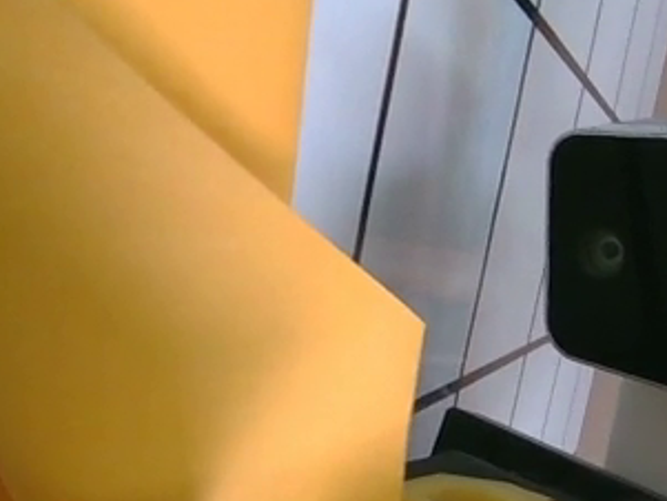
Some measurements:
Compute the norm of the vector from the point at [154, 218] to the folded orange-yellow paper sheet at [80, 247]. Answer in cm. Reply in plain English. The point at [154, 218] and the folded orange-yellow paper sheet at [80, 247] sit about 0.8 cm from each other.
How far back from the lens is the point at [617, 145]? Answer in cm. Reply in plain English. Along the camera's viewing axis, the point at [617, 145] is 15.4 cm out.
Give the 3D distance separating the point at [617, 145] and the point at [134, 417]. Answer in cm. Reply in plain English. The Euclidean distance from the point at [617, 145] to the point at [134, 417] measures 10.2 cm.
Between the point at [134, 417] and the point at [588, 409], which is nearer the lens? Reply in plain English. Between the point at [588, 409] and the point at [134, 417], the one closer to the camera is the point at [134, 417].
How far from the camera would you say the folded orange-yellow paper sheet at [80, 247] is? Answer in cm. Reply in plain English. Relative to the camera, the folded orange-yellow paper sheet at [80, 247] sits at a depth of 7.5 cm.
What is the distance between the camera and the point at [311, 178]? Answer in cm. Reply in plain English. The distance from the camera to the point at [311, 178] is 13.1 cm.
